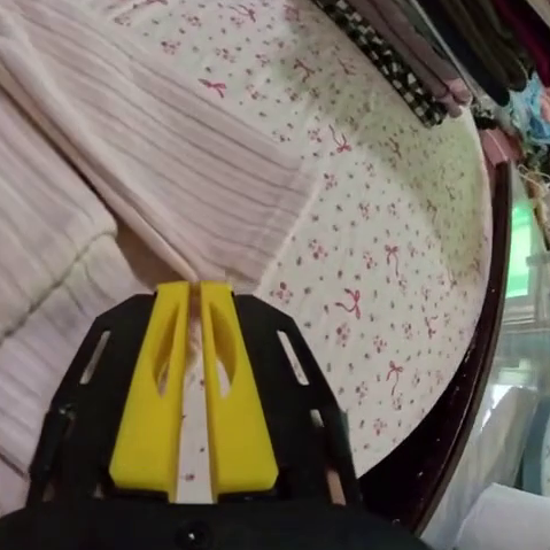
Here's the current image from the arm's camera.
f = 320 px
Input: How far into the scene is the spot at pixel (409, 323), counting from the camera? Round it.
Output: It's roughly 14 inches from the lens.
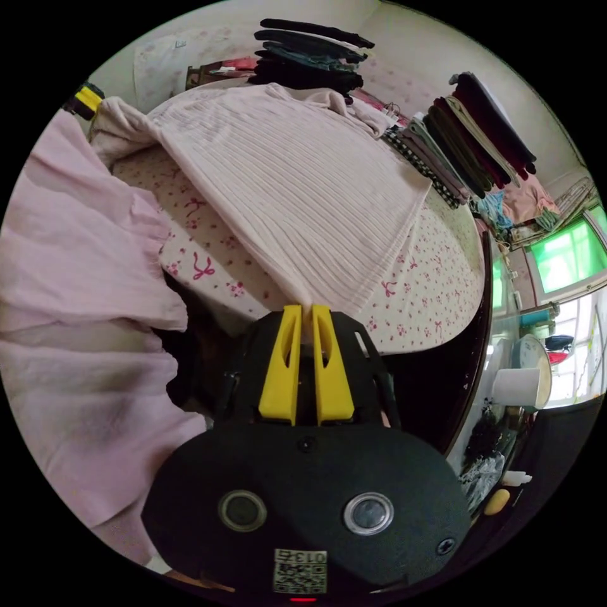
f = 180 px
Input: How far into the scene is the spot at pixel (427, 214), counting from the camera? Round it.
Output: It's roughly 15 inches from the lens.
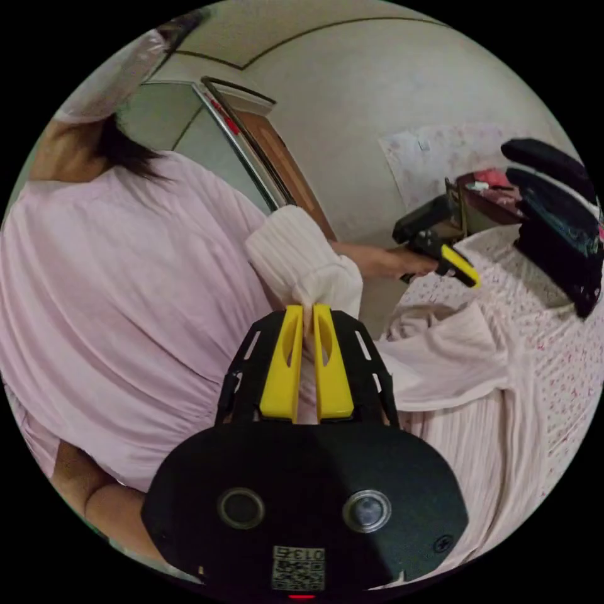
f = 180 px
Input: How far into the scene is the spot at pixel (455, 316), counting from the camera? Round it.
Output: It's roughly 13 inches from the lens.
